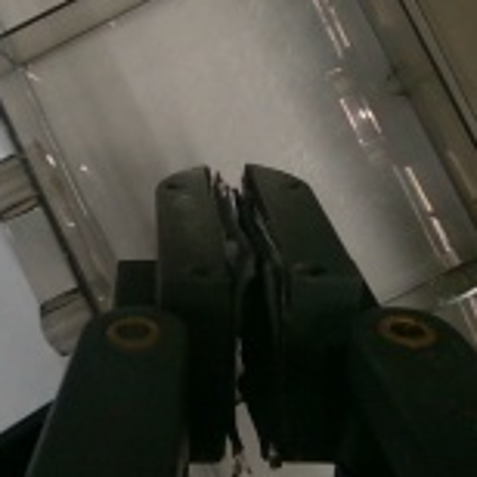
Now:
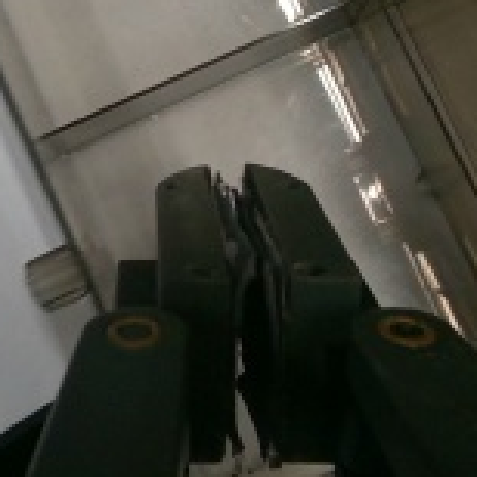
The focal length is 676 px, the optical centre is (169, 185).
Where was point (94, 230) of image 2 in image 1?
[54, 143]
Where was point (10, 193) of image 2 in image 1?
out of view
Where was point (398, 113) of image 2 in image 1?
[366, 10]
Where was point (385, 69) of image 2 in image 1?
out of view
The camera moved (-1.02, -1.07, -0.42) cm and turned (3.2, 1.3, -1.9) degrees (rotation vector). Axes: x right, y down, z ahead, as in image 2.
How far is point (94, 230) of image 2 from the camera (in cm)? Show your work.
Match in image 1: (54, 143)
Lens distortion: small
With the camera's turn undone = (54, 143) rotated by (-3.2, -1.3, 1.9) degrees = (39, 177)
Disparity in x = 39 − 94 = -55 px
Pixels from centre = 39 − 169 = -130 px
Depth = (focal length × move right − pixels from centre × move ahead) ÷ disparity = (676 × (-1.02) − (-130) × (-0.42)) ÷ (-55) = (-689.52 − 54.6) ÷ (-55) = -744.12 ÷ (-55) = 13.5 cm
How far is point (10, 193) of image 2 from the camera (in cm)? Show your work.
Match in image 1: out of view, so can't triangulate
Estimated depth ≈ 13.6 cm
